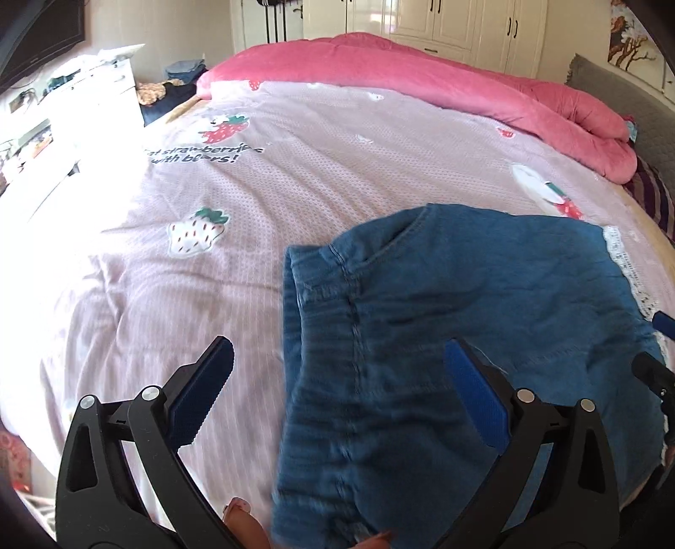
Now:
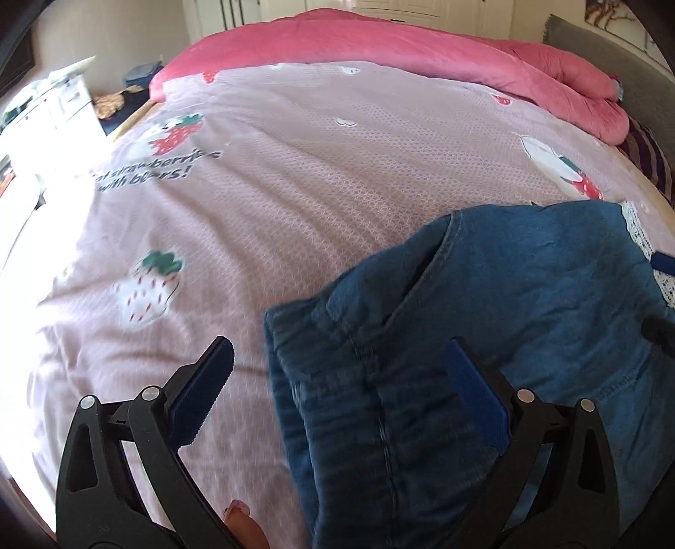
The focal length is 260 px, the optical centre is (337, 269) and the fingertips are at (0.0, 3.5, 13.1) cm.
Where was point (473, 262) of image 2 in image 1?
[439, 238]
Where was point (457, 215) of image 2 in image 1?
[430, 206]
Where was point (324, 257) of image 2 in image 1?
[333, 226]
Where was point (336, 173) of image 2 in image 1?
[350, 174]
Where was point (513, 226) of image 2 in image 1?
[479, 222]
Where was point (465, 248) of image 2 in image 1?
[433, 227]
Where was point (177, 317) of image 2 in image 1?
[219, 251]
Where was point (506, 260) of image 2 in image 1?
[468, 243]
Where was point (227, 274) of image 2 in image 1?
[262, 228]
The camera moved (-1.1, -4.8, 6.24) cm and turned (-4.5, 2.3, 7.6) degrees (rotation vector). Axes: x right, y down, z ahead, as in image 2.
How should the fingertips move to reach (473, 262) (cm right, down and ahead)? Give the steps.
In image 1: (439, 238)
Lens distortion: large, but it mostly cancels out here
Without the rotation = (439, 238) rotated by (4.5, -2.3, -7.6) degrees = (422, 205)
Parallax in y = 205 − 262 = -57 px
Pixels from centre = 205 − 269 = -64 px
Depth = (focal length × move down − pixels from centre × move ahead) / parallax = (260 × (-4.8) − (-64) × 6.24) / (-57) = (-1248 − (-399.36)) / (-57) = -848.64 / (-57) = 14.9 cm
Right of the camera ≈ 8.7 cm
Down from the camera ≈ -0.4 cm
Offset = (right, down, depth) − fingertips = (8.7, -0.4, 14.9) − (0.0, 3.5, 13.1) = (8.7, -3.9, 1.8) cm
Between the fingers? no
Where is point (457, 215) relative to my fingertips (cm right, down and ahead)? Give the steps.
In image 1: (430, 206)
Lens distortion: small
Without the rotation = (430, 206) rotated by (4.5, -2.3, -7.6) degrees = (410, 174)
Parallax in x = 410 − 457 = -47 px
Pixels from centre = 410 − 337 = 73 px
Depth = (focal length × move right − pixels from centre × move ahead) / parallax = (260 × (-1.1) − 73 × 6.24) / (-47) = (-286 − 455.52) / (-47) = -741.52 / (-47) = 15.8 cm
Right of the camera ≈ 8.0 cm
Down from the camera ≈ -3.6 cm
Offset = (right, down, depth) − fingertips = (8.0, -3.6, 15.8) − (0.0, 3.5, 13.1) = (8.0, -7.1, 2.7) cm
Between the fingers? no
